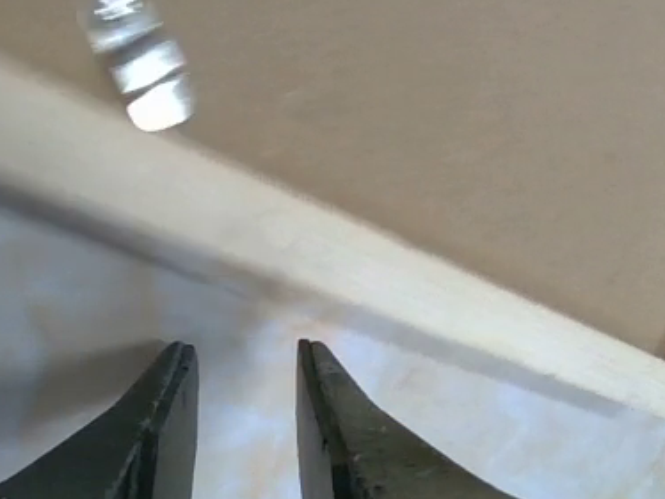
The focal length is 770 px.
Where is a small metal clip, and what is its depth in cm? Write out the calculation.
Location: (141, 54)
Edge pixels: (110, 74), (172, 40)
Apparent size = √((172 − 110)² + (74 − 40)²) = 71 px
Actual size ≈ 1.2 cm
Depth = focal length × actual size / apparent size = 770 × 1.2 / 71 = 13.0 cm
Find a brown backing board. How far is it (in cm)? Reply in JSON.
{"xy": [502, 36], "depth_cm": 15.5}
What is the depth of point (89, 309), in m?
0.140
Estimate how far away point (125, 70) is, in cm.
12.2
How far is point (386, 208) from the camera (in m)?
0.155
